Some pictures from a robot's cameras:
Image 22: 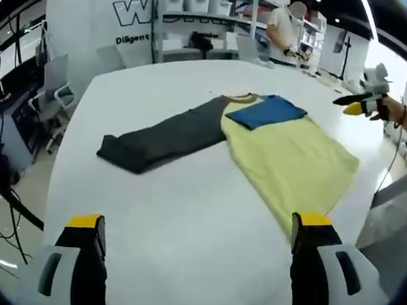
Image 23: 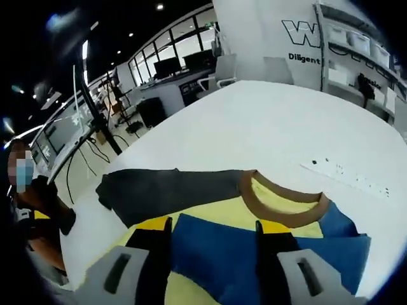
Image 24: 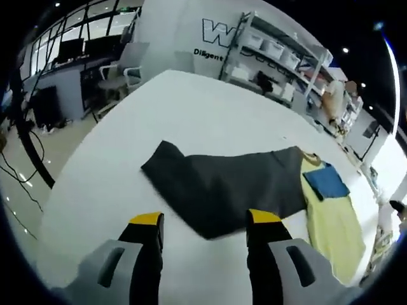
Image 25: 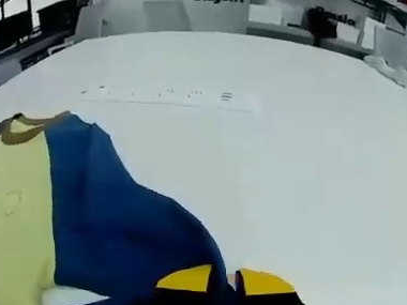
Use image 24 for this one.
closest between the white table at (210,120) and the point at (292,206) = point at (292,206)
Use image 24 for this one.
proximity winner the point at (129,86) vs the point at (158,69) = point at (129,86)
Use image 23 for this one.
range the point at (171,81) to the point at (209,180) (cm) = 198
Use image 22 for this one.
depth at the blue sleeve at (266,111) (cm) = 43
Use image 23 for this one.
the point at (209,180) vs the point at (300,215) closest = point at (300,215)
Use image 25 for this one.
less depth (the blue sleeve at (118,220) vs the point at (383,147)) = blue sleeve at (118,220)
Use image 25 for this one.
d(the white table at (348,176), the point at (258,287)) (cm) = 15
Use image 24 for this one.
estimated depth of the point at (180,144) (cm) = 21
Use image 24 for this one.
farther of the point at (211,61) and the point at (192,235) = point at (211,61)
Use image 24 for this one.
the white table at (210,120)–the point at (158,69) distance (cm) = 218
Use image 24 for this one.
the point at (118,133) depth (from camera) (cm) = 19
